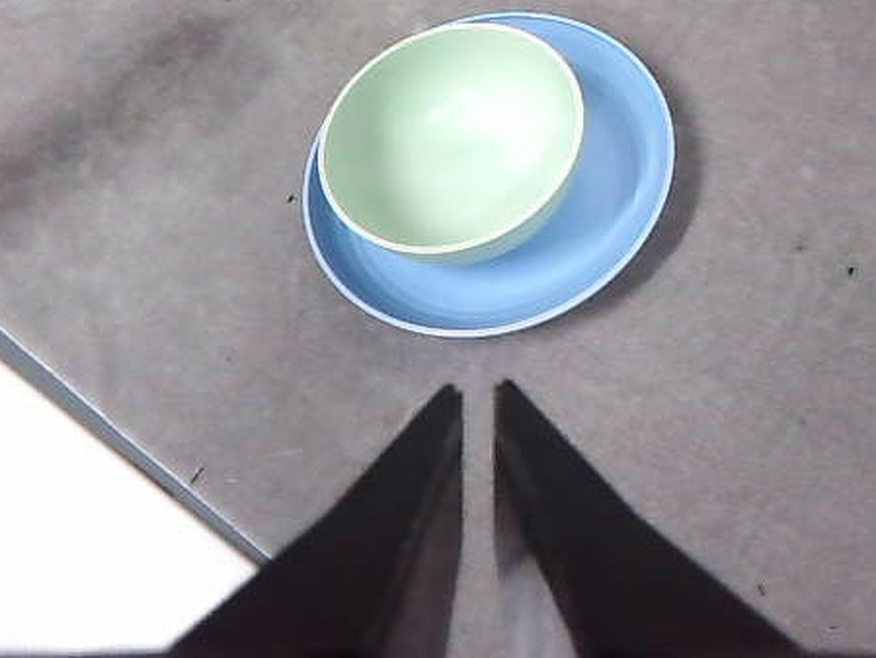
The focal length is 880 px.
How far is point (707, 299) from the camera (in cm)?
41.7
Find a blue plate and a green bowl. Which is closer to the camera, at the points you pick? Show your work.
Blue plate: at (517, 291), depth ≈ 43.6 cm
Green bowl: at (451, 137), depth ≈ 48.2 cm
Comparison: 43.6 < 48.2
Answer: blue plate
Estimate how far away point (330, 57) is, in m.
0.554
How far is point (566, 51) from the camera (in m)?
0.490
